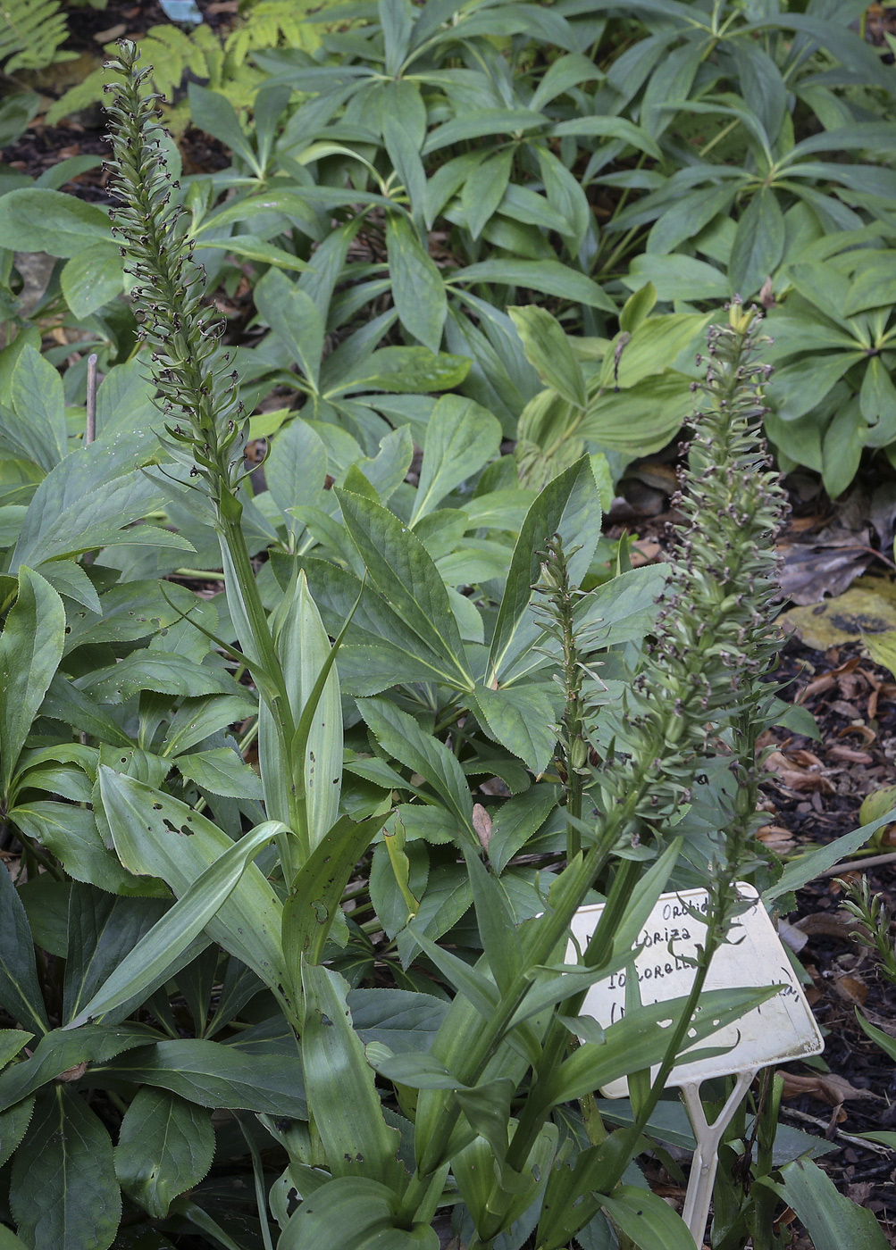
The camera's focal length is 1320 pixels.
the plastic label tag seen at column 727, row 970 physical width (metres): 0.098
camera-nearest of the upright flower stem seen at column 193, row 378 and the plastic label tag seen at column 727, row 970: upright flower stem
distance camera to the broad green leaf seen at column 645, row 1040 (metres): 0.500
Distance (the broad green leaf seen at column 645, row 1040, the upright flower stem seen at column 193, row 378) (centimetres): 30.3
